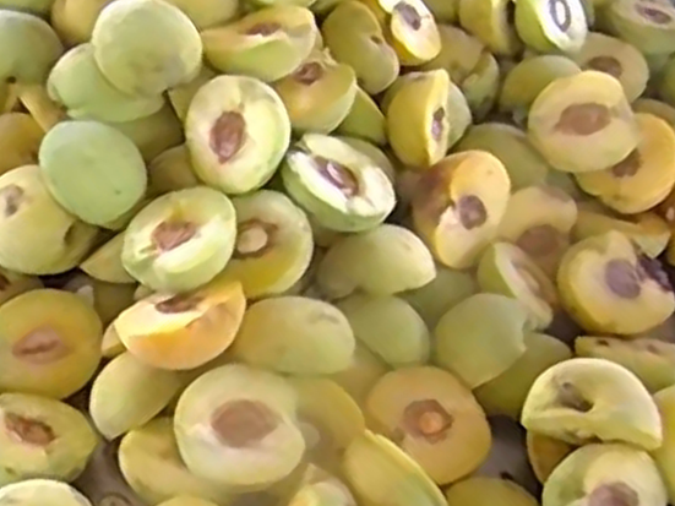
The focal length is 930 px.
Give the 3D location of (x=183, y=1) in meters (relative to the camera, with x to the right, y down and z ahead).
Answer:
(-0.088, -0.142, 0.525)

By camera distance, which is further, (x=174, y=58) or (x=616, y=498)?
(x=174, y=58)

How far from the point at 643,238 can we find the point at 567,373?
18.7 cm

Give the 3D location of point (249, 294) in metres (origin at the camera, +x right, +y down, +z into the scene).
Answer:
(-0.044, 0.021, 0.462)

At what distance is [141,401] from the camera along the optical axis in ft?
1.474

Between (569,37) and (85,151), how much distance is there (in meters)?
0.349

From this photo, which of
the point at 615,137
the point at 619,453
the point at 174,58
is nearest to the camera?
the point at 619,453

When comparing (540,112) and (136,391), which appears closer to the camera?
(136,391)

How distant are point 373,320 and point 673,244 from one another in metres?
0.211

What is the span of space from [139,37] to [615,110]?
0.286m

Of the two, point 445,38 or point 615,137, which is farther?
point 445,38

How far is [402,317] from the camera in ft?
1.568

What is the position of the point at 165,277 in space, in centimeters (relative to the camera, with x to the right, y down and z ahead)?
(-8.2, 1.2, 44.4)

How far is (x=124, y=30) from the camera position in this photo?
47.5 cm

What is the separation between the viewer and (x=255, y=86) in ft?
1.540

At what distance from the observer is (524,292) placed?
1.700ft

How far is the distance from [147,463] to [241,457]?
0.047 m

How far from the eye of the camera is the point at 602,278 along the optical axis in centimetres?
53.2

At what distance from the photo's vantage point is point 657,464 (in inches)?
17.29

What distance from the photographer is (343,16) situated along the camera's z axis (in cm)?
57.4

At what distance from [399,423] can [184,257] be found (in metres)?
0.132

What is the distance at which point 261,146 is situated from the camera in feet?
1.542

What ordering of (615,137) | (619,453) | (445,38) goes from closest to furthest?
1. (619,453)
2. (615,137)
3. (445,38)
